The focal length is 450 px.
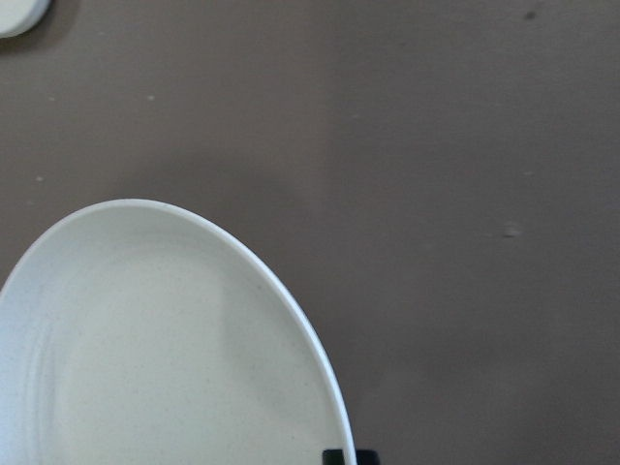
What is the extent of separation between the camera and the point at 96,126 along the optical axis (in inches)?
10.51

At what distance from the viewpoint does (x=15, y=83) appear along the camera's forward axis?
29.2cm

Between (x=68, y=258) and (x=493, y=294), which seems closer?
(x=493, y=294)

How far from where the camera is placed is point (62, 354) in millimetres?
230

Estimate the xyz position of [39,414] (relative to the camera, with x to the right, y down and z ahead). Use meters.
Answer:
(-0.141, 0.095, 0.232)

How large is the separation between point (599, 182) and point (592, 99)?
0.033m

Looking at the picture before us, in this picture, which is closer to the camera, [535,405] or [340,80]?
[535,405]

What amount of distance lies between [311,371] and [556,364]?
0.098m

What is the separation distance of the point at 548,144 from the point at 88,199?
245mm

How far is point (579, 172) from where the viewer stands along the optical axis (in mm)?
178

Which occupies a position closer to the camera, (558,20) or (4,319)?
(558,20)

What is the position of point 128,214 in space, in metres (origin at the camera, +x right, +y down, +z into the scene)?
(-0.083, -0.007, 0.204)

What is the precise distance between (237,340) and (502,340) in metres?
0.113

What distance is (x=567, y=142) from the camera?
0.589ft

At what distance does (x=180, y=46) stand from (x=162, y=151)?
0.194ft

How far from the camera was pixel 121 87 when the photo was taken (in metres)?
0.261

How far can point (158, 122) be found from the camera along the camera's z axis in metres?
0.251

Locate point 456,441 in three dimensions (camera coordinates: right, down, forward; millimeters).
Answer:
(62, 89, 190)

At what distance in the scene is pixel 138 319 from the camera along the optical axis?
0.707 ft

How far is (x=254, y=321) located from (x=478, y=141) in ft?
0.407

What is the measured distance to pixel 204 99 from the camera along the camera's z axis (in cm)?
24.1
